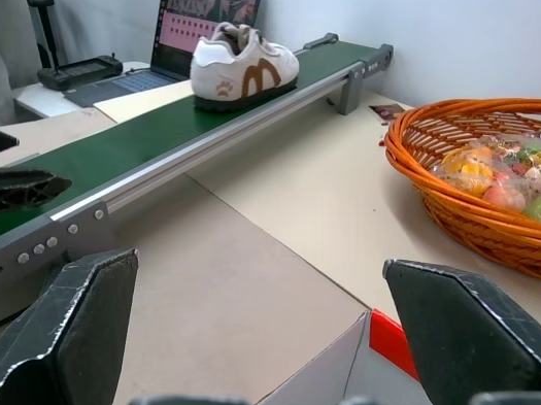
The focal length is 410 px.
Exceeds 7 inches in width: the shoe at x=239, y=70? Nope.
